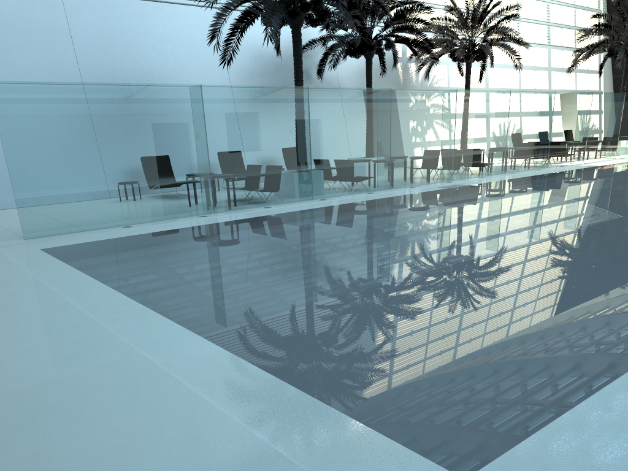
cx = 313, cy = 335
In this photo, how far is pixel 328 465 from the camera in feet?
9.21

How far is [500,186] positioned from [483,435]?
13.9 m

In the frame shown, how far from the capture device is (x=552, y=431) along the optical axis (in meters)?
3.06

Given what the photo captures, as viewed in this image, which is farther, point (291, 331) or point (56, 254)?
point (56, 254)

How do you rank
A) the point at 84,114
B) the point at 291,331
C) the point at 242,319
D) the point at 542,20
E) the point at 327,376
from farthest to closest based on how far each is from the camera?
the point at 542,20 > the point at 84,114 > the point at 242,319 > the point at 291,331 > the point at 327,376

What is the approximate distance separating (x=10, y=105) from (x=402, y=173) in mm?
10030

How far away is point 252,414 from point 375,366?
1.10 m

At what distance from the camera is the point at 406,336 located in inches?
179

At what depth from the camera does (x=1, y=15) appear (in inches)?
566

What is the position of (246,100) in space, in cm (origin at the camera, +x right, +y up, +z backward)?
(-150, 520, -1184)

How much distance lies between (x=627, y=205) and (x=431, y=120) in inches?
261

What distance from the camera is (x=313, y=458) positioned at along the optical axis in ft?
9.43

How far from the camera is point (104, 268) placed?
7.51 metres

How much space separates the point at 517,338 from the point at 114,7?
675 inches

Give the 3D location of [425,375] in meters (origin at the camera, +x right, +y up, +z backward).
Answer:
(0.80, -0.29, -3.83)

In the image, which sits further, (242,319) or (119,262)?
(119,262)

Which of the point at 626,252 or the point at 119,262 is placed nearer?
the point at 626,252

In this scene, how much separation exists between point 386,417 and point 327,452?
538mm

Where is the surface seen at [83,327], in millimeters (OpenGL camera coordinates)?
(-2165, 73, -5013)

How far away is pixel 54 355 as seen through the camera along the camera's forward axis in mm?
4374

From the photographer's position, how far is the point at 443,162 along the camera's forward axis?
16432mm

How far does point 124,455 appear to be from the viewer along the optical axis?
2940 mm

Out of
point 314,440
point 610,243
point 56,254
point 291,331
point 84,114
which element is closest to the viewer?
point 314,440
